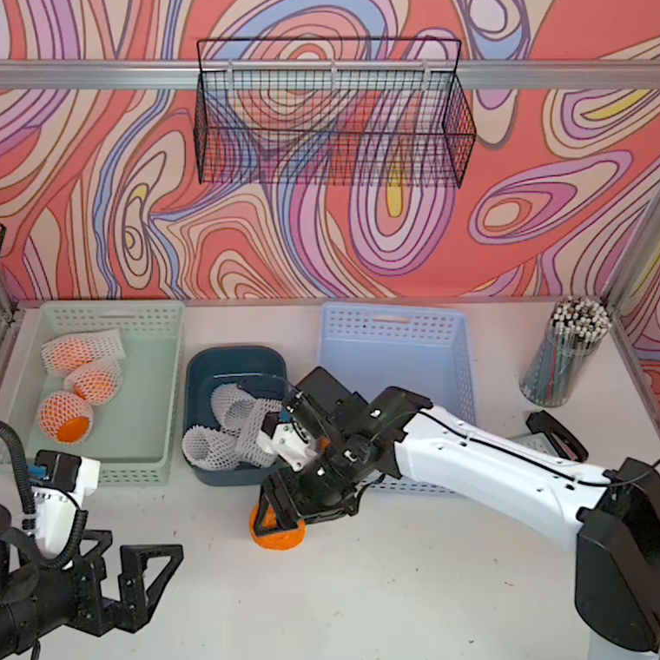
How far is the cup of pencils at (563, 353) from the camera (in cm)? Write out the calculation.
Endpoints: (535, 409), (591, 297)
Actual size ≈ 20.9 cm
Size in the image = sqrt((591 - 535)^2 + (409 - 297)^2) = 125 px
Focal length ≈ 640 px
Distance = focal length * actual size / size in the image = 640 * 20.9 / 125 = 107.0 cm
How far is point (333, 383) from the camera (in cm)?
69.4
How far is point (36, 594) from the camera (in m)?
0.489
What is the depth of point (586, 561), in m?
0.471
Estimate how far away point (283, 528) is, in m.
0.727
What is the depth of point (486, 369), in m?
1.141
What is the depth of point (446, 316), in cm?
110.5
